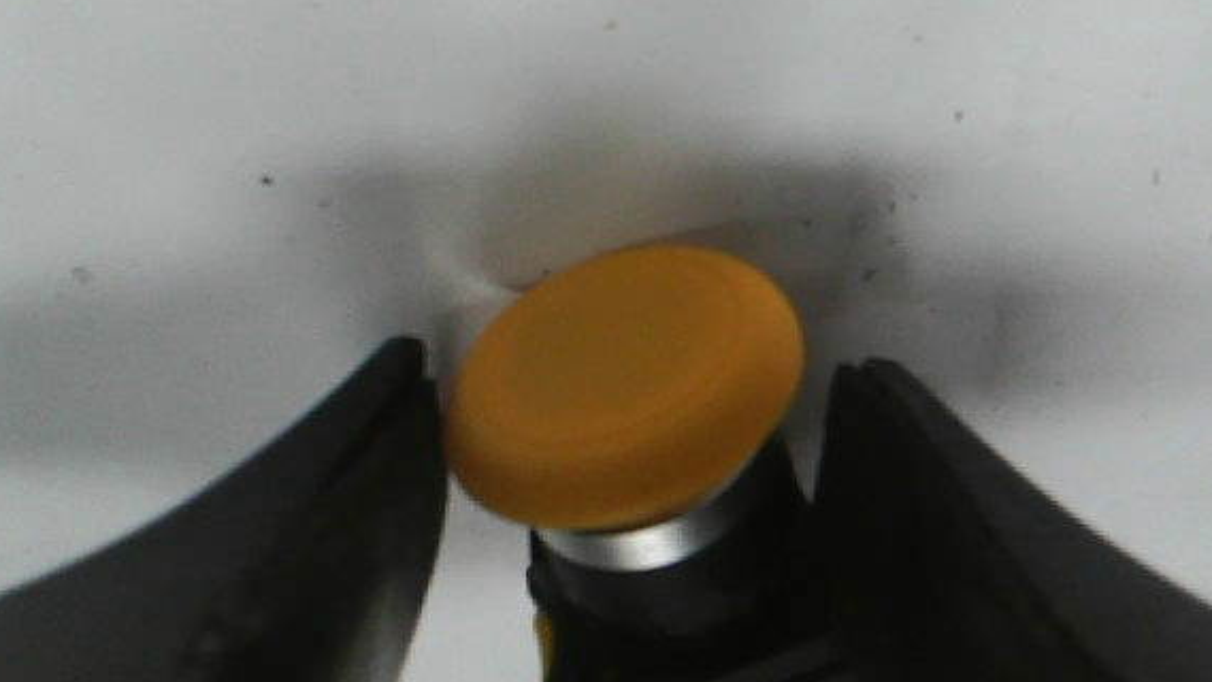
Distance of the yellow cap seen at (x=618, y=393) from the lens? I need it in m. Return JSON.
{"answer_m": 0.104}
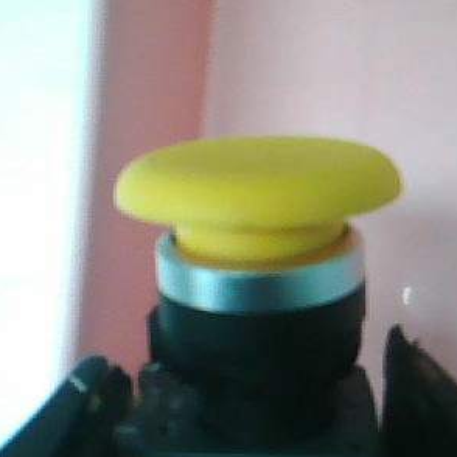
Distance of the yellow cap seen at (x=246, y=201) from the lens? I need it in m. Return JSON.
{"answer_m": 0.088}
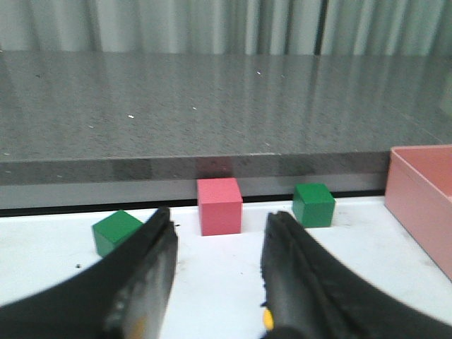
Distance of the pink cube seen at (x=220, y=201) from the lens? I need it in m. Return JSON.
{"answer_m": 0.483}
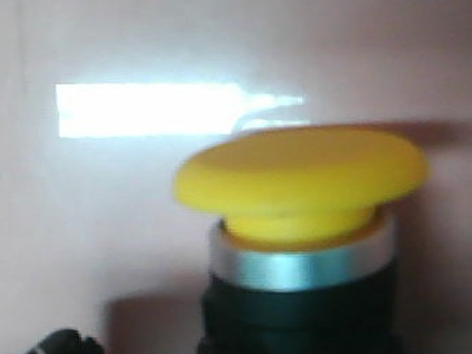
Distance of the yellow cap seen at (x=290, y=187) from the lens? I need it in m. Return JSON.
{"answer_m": 0.091}
